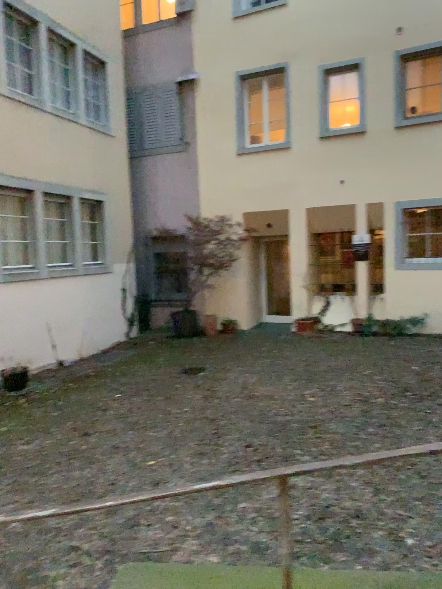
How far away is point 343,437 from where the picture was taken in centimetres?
443

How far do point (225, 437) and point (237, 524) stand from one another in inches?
61.8

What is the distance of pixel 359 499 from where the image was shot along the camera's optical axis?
10.7ft

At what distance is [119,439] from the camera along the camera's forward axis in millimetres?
4684

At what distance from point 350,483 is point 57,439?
2.77 meters

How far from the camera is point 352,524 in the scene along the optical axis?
2955mm

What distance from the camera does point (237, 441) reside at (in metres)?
4.52

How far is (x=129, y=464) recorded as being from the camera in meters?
4.13

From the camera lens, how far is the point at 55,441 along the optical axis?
4.65m

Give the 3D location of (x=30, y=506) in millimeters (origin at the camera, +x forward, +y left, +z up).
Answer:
(3477, 1355, -1555)

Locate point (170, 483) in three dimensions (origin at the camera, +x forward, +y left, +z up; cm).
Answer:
(375, 38, -150)

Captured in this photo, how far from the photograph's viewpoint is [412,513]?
3.08 m

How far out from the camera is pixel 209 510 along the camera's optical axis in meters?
3.34

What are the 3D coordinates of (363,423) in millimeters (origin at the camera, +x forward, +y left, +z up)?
(4738, -1395, -1315)
